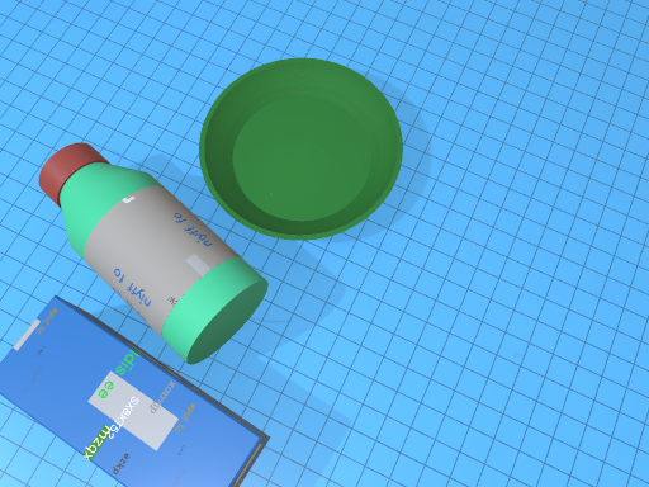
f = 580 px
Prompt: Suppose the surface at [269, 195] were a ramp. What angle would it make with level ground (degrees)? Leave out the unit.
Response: 0

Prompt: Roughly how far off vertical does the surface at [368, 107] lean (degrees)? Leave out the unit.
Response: 43

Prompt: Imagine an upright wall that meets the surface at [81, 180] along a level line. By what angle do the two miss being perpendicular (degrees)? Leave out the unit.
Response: 27

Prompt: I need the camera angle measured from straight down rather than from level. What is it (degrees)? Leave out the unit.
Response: 19

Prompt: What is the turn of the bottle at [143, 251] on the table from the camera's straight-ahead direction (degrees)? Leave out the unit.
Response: 48

